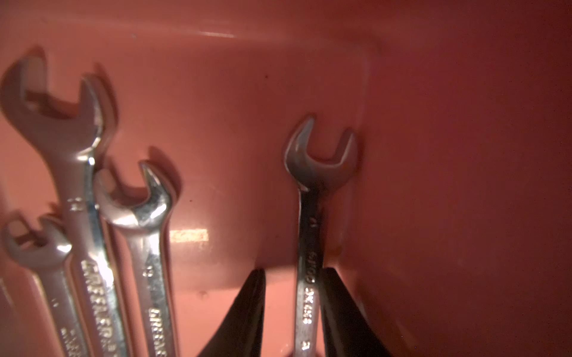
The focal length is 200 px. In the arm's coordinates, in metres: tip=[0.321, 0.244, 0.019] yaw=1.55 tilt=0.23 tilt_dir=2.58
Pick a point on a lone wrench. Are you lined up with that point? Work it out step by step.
Lone wrench: at (306, 234)
Going straight down, the gripper lands at: (294, 289)
Offset right in the image ≈ 0.004 m
Offset up in the image ≈ 0.026 m
Image right, in the arm's axes = (cos(yaw), sin(yaw)) = (cos(1.55), sin(1.55)) = (0.021, 1.000)
Image up, in the arm's axes = (-sin(yaw), cos(yaw)) = (-1.000, 0.021)
Move = offset right × image right + offset up × image up = 0.004 × (0.021, 1.000) + 0.026 × (-1.000, 0.021) = (-0.026, 0.005) m
New position = tip + move = (0.321, 0.244) + (-0.026, 0.005) = (0.295, 0.249) m
Distance to move = √((-0.026)² + 0.005²) = 0.026 m
Lined up (within 0.02 m)? 0.026 ≥ 0.02, so no
